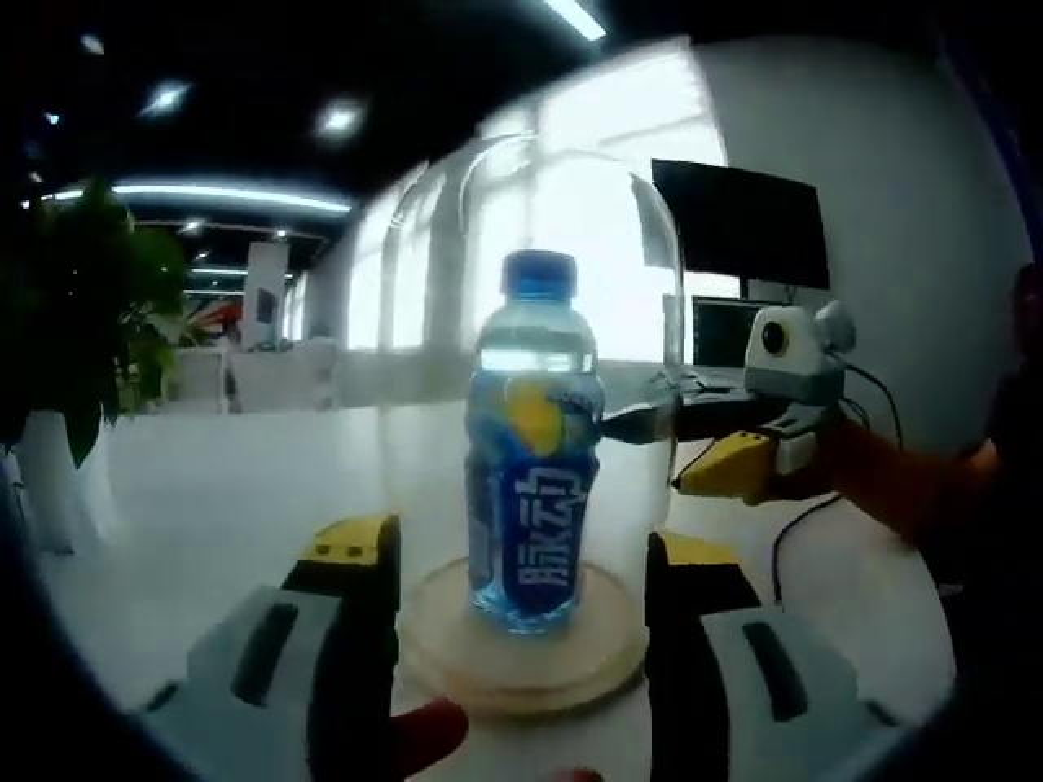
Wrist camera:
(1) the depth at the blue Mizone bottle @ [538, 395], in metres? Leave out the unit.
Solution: 0.144
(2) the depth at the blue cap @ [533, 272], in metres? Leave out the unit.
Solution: 0.154
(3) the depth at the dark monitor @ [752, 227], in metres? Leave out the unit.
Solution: 0.846
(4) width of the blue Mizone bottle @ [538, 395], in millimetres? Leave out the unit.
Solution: 57
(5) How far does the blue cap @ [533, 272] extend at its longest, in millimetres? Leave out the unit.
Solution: 34
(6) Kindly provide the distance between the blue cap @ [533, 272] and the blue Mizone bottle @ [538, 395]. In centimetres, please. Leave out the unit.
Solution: 5.6
